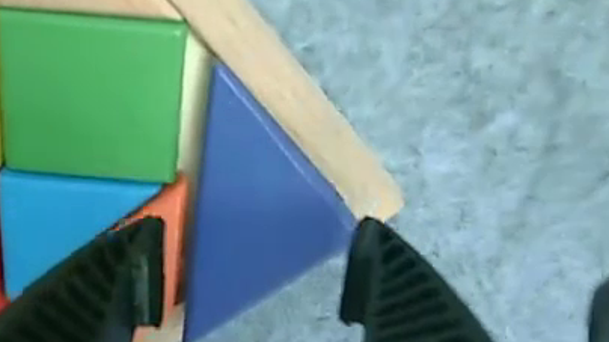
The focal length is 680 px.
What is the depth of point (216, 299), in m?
0.157
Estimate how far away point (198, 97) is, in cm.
13.8
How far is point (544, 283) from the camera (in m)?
0.162
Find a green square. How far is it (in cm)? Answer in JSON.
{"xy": [89, 80], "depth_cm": 13.1}
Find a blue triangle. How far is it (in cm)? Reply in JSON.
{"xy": [48, 214], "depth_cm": 14.5}
